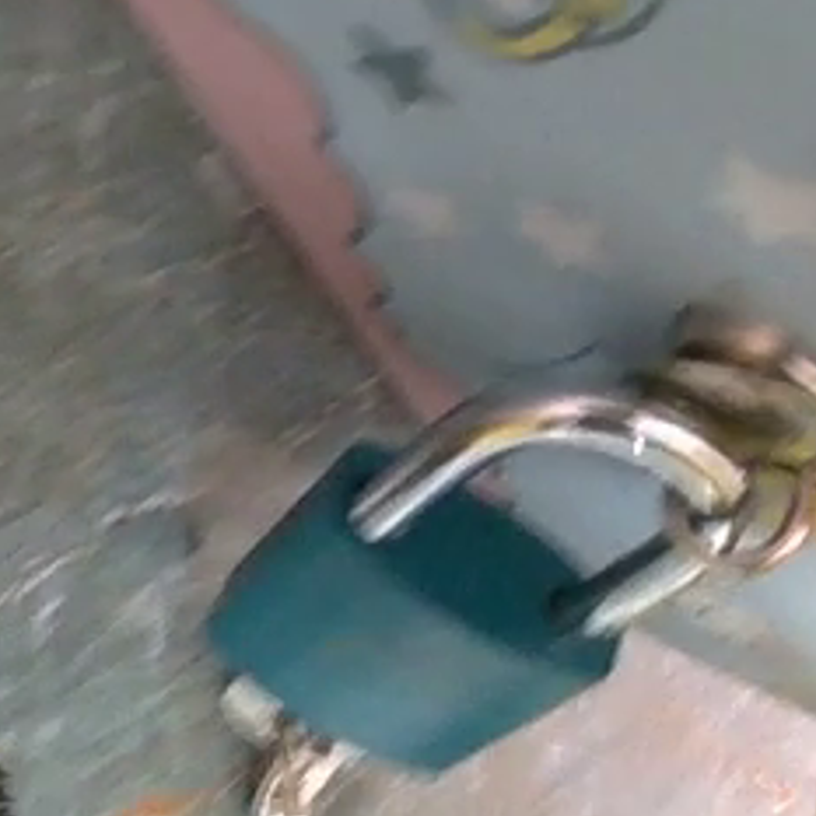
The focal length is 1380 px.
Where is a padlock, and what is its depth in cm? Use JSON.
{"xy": [411, 621], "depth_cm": 9.9}
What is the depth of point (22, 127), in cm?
8.7
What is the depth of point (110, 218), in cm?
9.6
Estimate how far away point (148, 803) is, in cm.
12.0
